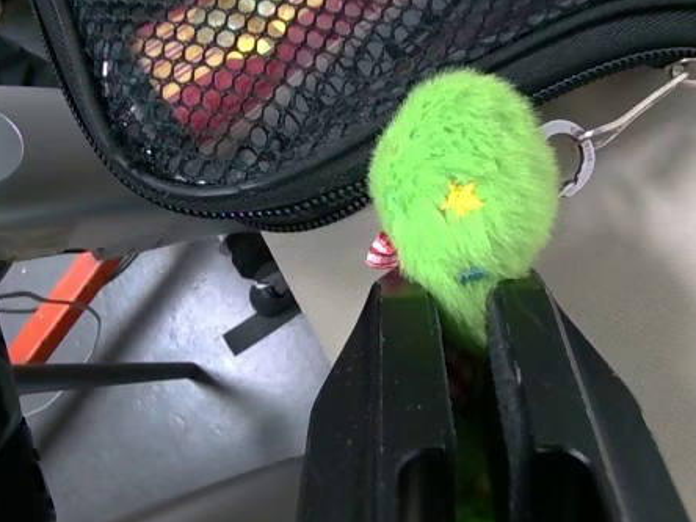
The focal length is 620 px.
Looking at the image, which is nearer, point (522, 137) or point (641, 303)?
point (522, 137)

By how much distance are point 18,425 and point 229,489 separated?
101 mm

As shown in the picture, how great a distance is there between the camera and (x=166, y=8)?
5.36 inches

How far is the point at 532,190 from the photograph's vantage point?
0.082 m

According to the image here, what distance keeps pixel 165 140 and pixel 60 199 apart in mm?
210

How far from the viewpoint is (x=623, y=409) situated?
0.216 ft

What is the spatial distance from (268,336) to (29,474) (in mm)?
660

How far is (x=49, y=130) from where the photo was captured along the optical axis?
0.988 ft

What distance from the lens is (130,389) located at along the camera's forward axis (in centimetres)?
96.9

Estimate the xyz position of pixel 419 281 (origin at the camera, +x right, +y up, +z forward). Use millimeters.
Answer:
(10, -3, 84)

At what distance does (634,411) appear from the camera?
66mm

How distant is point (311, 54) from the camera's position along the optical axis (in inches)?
4.95

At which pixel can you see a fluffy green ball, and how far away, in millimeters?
[458, 198], 80 millimeters

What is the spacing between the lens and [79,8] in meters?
0.142

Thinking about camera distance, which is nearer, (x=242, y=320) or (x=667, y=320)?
(x=667, y=320)

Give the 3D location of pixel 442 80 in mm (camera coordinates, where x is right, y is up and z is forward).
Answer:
(14, 26, 87)

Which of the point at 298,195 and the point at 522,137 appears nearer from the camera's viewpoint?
the point at 522,137

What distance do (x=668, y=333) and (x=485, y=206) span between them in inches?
2.75
